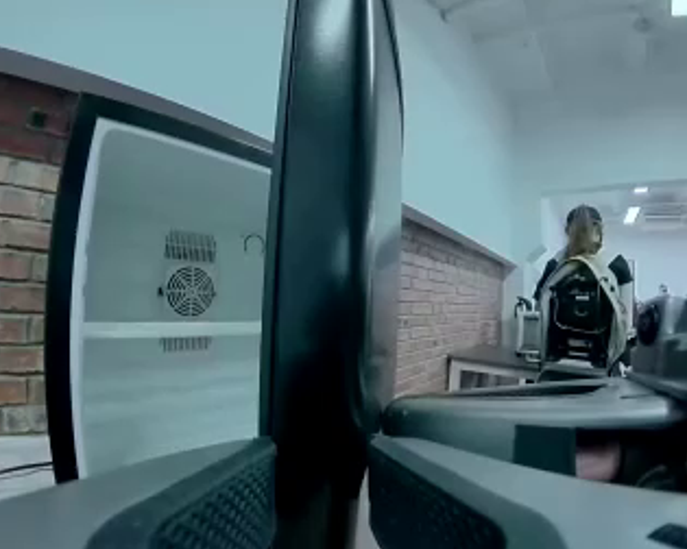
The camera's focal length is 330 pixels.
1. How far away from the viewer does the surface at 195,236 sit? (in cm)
Estimated at 51.4 cm.
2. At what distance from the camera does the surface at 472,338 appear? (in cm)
It's 228.1 cm away.
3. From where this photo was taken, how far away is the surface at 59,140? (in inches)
Roughly 19.7 in from the viewpoint.
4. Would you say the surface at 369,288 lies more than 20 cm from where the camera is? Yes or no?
No.
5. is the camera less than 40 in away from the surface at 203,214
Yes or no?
Yes.
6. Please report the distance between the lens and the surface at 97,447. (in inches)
Somewhere near 15.2 in.
